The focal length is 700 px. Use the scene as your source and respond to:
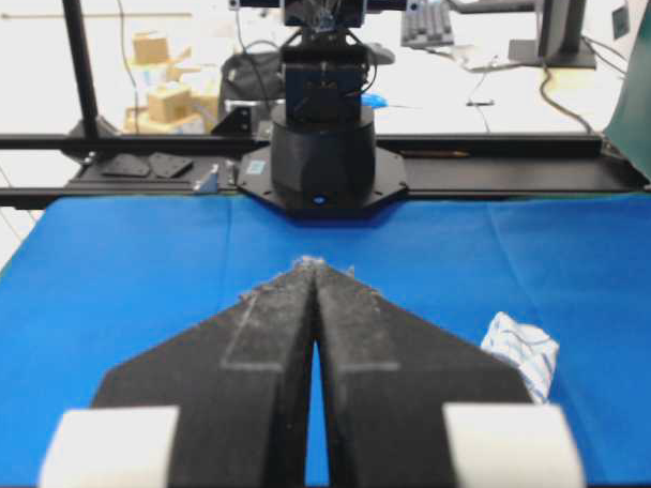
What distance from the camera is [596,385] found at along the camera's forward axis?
0.553 meters

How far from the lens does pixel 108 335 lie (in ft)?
1.915

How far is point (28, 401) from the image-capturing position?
0.513 m

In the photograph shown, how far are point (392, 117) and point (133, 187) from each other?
0.483 metres

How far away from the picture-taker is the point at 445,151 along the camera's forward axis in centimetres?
96.4

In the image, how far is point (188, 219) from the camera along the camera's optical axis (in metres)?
0.757

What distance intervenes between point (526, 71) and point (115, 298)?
1.031 metres

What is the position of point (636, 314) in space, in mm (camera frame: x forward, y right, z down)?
(634, 282, 64)

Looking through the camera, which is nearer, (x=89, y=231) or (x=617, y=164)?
(x=89, y=231)

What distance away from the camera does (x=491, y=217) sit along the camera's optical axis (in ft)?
2.563

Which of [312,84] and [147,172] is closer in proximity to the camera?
[312,84]

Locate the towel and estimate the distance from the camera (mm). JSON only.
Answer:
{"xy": [524, 353], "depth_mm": 530}

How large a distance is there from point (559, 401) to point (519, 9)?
1520 mm

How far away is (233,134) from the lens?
36.82 inches

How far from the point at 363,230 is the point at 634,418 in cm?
33.0

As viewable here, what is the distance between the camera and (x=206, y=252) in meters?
0.704

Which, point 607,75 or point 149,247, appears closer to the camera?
point 149,247

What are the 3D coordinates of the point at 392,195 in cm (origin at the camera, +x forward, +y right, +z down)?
(78.7, 7.5, -5.5)
